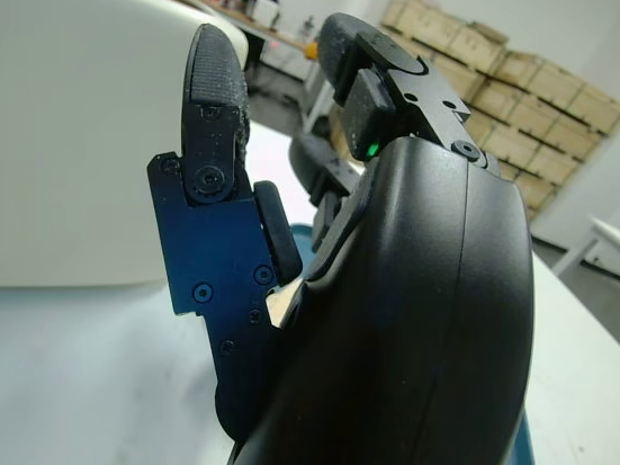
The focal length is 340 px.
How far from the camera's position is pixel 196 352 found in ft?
0.692

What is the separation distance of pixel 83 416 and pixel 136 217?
101 mm

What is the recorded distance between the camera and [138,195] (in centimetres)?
18.0

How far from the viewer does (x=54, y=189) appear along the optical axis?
15.8 centimetres

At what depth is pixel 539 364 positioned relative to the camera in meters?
0.394

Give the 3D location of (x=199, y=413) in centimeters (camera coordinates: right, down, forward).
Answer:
(-6.0, 9.8, 18.5)

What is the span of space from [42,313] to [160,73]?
0.490ft

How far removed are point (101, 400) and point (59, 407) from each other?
0.018 m

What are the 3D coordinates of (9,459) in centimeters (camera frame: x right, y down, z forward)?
(-12.5, 9.5, 13.4)

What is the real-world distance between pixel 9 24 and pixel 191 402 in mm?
192

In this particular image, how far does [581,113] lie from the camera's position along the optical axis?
121.43 inches

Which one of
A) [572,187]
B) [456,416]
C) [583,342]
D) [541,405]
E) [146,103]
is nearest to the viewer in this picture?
[456,416]

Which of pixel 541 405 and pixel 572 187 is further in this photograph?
pixel 572 187

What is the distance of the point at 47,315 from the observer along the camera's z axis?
7.25 inches

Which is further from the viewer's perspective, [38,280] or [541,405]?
[541,405]

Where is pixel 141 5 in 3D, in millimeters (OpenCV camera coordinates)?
(-68, -92, 127)

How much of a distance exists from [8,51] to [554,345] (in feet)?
1.858

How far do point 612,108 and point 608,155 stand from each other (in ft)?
1.527

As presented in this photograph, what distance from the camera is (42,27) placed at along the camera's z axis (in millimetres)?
116

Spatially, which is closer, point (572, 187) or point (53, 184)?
point (53, 184)

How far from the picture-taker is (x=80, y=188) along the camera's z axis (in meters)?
0.163

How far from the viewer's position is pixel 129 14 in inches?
5.04

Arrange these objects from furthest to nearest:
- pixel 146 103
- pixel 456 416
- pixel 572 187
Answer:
1. pixel 572 187
2. pixel 146 103
3. pixel 456 416
